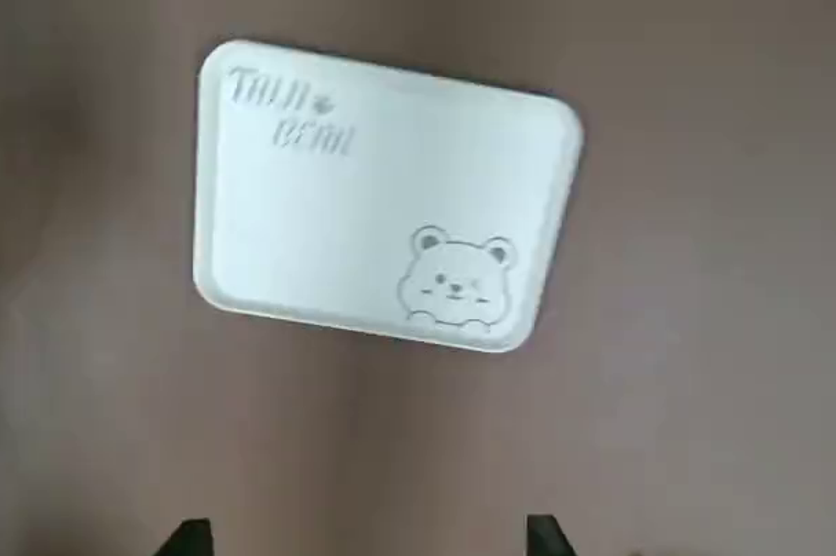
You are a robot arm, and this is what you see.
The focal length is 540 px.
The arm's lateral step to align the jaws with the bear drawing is 5.1 cm to the right.
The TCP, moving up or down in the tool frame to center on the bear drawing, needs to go 5.9 cm up.
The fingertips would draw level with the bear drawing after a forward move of 33.9 cm.
